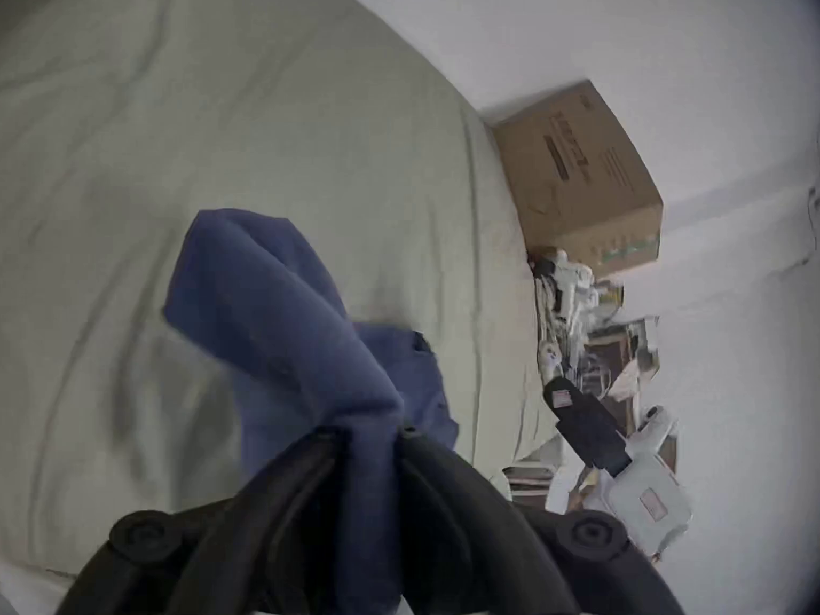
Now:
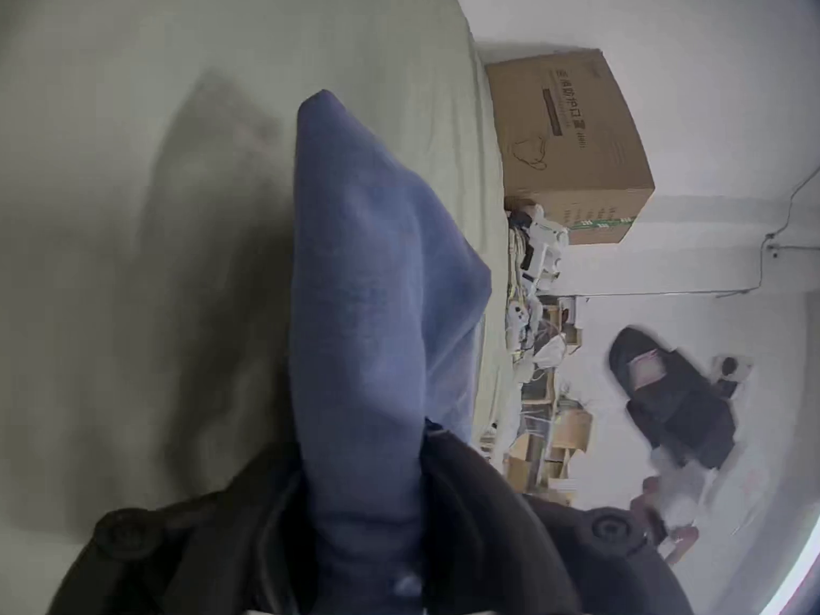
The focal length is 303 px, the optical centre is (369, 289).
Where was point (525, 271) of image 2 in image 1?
[557, 314]
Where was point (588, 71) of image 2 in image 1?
[582, 105]
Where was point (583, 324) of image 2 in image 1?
[655, 346]
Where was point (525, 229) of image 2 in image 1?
[551, 275]
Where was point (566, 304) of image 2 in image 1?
[634, 331]
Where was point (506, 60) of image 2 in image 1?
[509, 116]
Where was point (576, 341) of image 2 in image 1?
[654, 365]
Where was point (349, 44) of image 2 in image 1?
[320, 234]
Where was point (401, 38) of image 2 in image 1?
[364, 195]
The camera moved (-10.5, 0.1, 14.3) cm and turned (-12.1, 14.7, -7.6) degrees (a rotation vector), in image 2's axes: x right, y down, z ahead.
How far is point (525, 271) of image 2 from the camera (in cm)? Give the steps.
Match in image 1: (557, 314)
Lens distortion: too large to triangulate
Depth ≈ 83.1 cm
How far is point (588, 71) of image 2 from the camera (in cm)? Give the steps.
Match in image 1: (582, 105)
Lens distortion: too large to triangulate
Depth ≈ 71.4 cm
